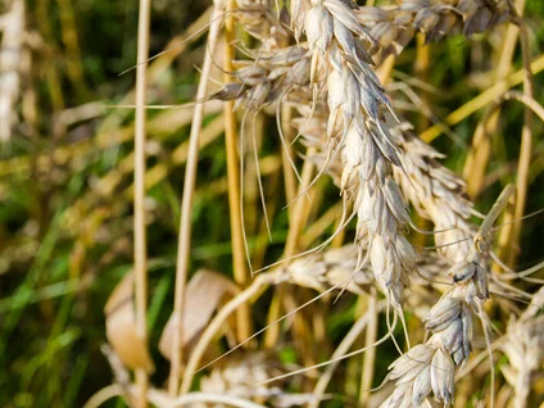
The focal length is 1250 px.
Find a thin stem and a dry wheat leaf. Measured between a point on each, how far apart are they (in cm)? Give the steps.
Thin stem: pixel (189, 203), depth ≈ 28.8 cm
Dry wheat leaf: pixel (126, 327), depth ≈ 32.8 cm
Gap in the image plane ≈ 3.9 cm
Depth gap = 32.8 - 28.8 = 4.0 cm
Straight-line distance = √(gap in the image plane² + depth gap²) = √(3.9² + 4.0²) = 5.6 cm
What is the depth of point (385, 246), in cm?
22.8
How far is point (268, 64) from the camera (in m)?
0.253
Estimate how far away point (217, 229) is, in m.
0.426
